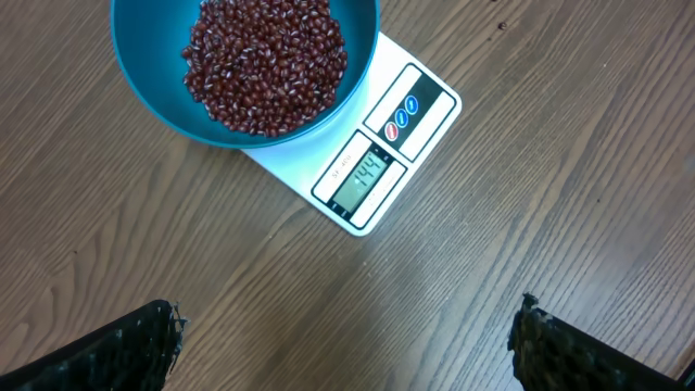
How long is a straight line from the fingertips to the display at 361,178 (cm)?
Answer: 21.1
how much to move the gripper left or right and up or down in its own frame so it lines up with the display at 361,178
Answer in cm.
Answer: right: 1.0, down: 4.6
